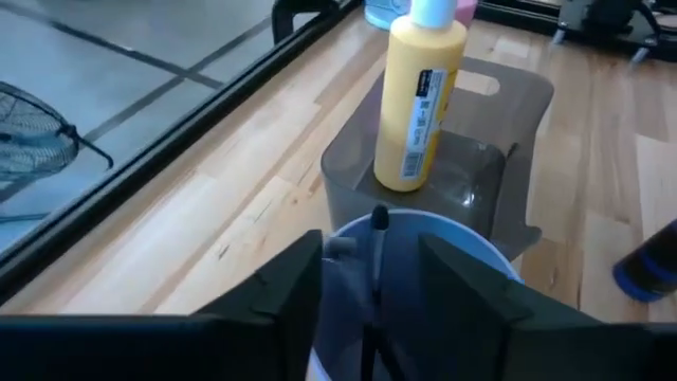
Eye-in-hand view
In a depth map from this camera where larger values mean farther, would the purple cup seen at x=404, y=260 have a larger value than the yellow bottle seen at x=420, y=101?
No.

Should the photographer's focus distance for the yellow bottle seen at x=420, y=101 be set nearer or farther compared with that for the upright paintbrush seen at x=378, y=238?
Farther.

